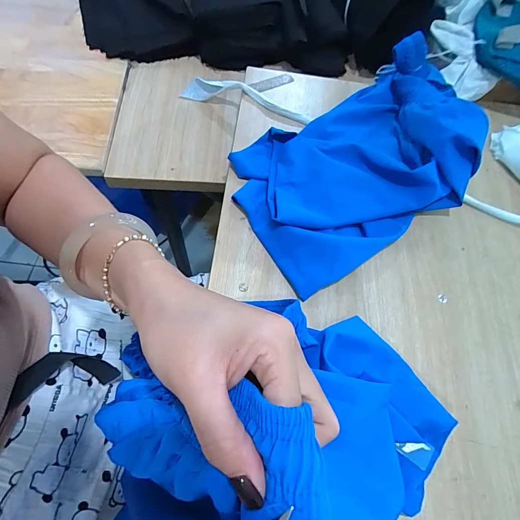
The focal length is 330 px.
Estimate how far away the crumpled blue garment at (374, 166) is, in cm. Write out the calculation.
Edges: (264, 247), (478, 106)
Actual size ≈ 36.6 cm
Apparent size = √((478 - 264)² + (247 - 106)²) = 256 px
Depth = focal length × actual size / apparent size = 330 × 36.6 / 256 = 47.2 cm
